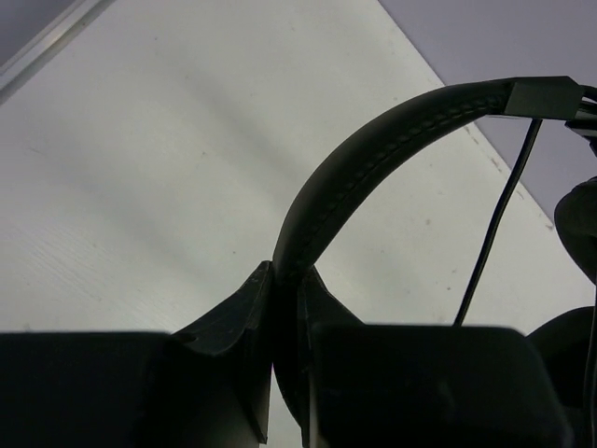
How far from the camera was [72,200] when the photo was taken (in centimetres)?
39.8

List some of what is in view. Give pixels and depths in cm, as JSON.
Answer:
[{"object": "ear cup", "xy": [580, 213], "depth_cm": 15.9}]

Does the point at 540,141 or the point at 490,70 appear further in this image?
the point at 540,141

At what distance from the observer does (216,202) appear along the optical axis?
1.451ft

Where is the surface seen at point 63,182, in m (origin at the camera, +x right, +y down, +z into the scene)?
(-0.259, -0.051, 0.394)

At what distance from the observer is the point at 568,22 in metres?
0.35

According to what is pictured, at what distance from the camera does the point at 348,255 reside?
1.628 feet

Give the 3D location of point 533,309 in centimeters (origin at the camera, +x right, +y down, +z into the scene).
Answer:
(38.5, 13.3, 59.8)

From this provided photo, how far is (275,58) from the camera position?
17.71 inches

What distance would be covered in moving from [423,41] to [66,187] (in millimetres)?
478

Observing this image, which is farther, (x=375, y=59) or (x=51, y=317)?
(x=375, y=59)

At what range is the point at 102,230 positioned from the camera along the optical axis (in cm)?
40.9

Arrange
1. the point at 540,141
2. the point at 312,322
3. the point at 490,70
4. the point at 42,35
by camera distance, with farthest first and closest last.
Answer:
the point at 540,141 > the point at 490,70 > the point at 42,35 > the point at 312,322

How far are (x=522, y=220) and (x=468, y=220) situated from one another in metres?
0.11

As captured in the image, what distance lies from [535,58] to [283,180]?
31.6 centimetres

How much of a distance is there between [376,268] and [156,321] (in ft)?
0.96

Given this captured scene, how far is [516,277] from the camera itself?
583mm

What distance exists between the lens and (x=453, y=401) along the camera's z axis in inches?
1.20
